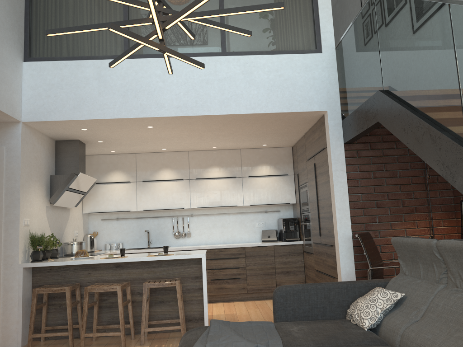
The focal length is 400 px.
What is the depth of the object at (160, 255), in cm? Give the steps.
Opposite edges: (153, 255), (168, 254)
Actual span ≈ 17.3 cm
Apparent span = sqrt((168 - 153)^2 + (255 - 254)^2) = 15 px
Depth = focal length * actual span / apparent span = 400 * 17.3 / 15 = 461.3 cm
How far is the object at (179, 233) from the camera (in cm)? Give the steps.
Opposite edges: (183, 217), (183, 237)
Actual span ≈ 34.8 cm
Apparent span = 237 - 217 = 20 px
Depth = focal length * actual span / apparent span = 400 * 34.8 / 20 = 696.0 cm
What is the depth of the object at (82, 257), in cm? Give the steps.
Opposite edges: (71, 258), (94, 256)
Actual span ≈ 26.9 cm
Apparent span = sqrt((94 - 71)^2 + (258 - 256)^2) = 23 px
Depth = focal length * actual span / apparent span = 400 * 26.9 / 23 = 467.8 cm
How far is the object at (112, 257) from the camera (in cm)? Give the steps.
Opposite edges: (104, 257), (120, 256)
Actual span ≈ 17.4 cm
Apparent span = sqrt((120 - 104)^2 + (257 - 256)^2) = 16 px
Depth = focal length * actual span / apparent span = 400 * 17.4 / 16 = 435.0 cm
